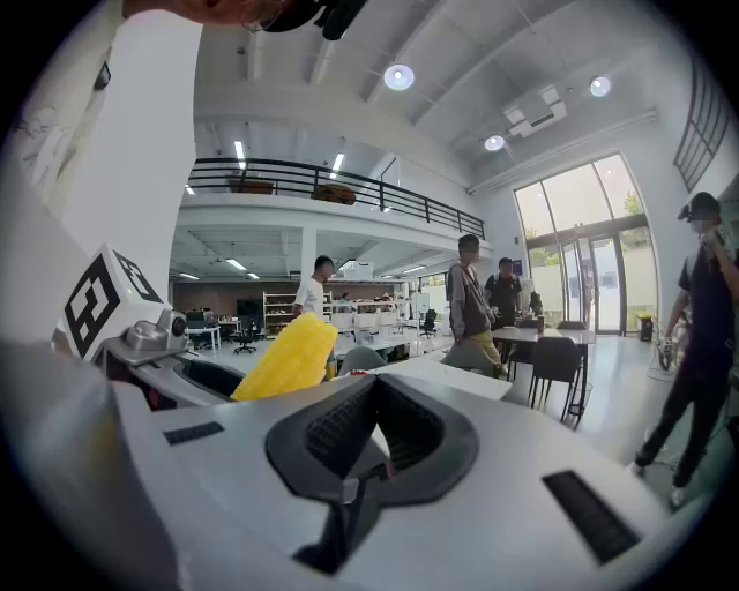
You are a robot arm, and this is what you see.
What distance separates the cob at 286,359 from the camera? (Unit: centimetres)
Approx. 12.6 cm.

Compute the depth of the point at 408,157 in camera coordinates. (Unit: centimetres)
Approx. 400.4 cm.

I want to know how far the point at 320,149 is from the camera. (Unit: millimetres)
Approx. 4351 mm.

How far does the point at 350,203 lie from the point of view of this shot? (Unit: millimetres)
Approx. 3329 mm.

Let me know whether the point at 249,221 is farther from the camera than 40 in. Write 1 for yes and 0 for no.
1

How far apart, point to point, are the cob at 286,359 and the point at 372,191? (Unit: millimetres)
Approx. 4146 mm.

